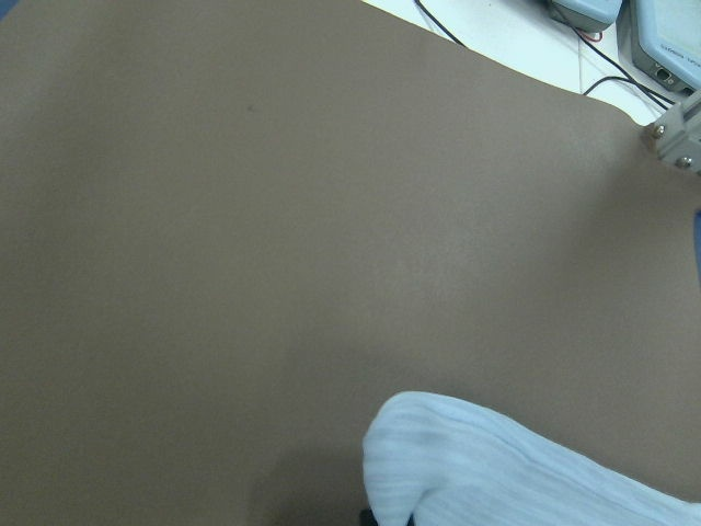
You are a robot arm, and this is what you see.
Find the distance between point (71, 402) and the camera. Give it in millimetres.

169 mm

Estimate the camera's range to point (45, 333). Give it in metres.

0.176 m

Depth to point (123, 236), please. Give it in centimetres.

20.0 cm

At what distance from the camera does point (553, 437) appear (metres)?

0.221 m

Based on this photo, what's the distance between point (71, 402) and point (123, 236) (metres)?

0.065 m

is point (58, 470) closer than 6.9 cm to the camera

no

